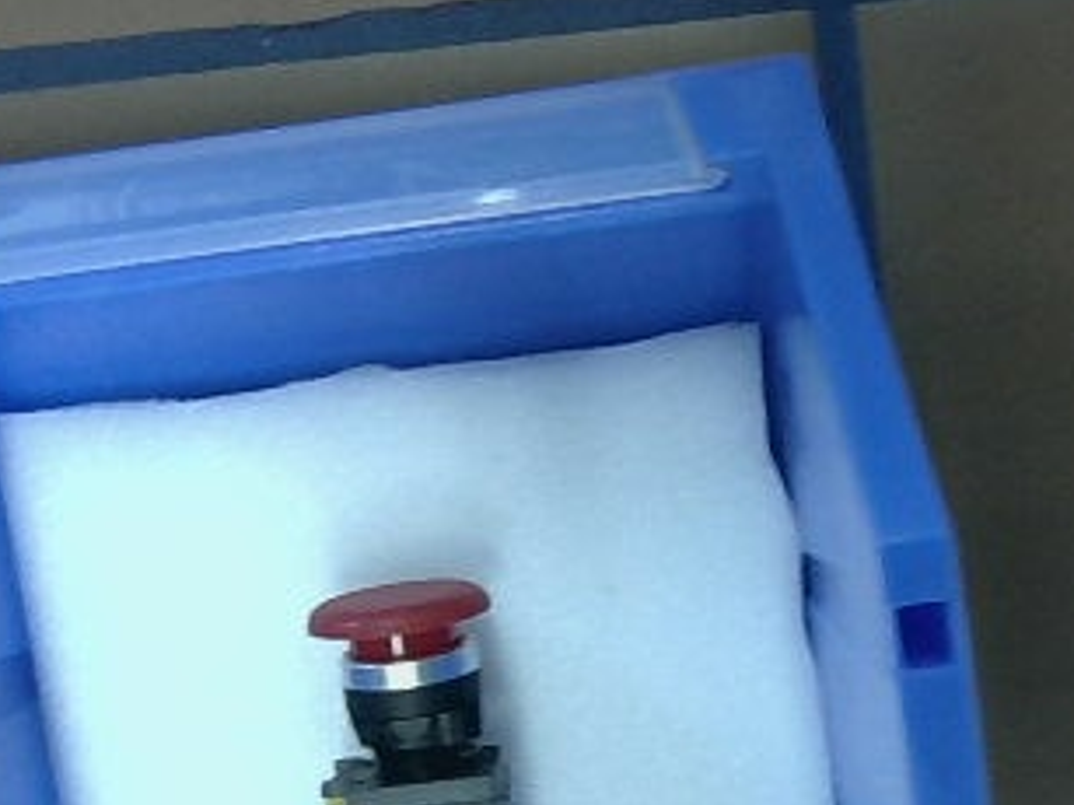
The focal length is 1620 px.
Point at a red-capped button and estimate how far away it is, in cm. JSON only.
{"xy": [393, 621], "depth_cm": 32.4}
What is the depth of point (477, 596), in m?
0.34
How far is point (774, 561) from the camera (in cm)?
35.6
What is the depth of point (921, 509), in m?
0.25
